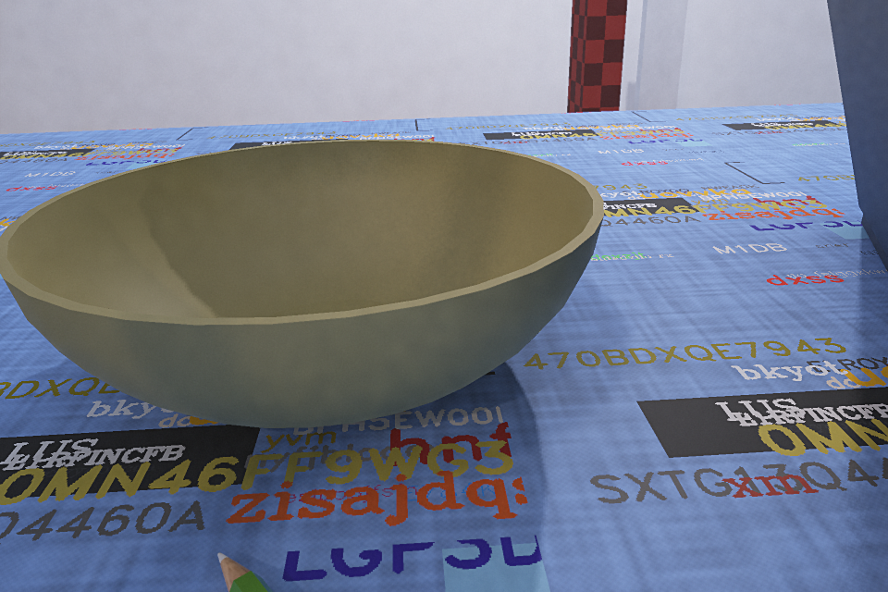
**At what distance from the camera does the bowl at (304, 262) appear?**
Estimated at 27.8 centimetres.

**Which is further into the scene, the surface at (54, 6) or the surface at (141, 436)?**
The surface at (54, 6) is deeper.

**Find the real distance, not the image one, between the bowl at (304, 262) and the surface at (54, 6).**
The distance is about 237.0 centimetres.

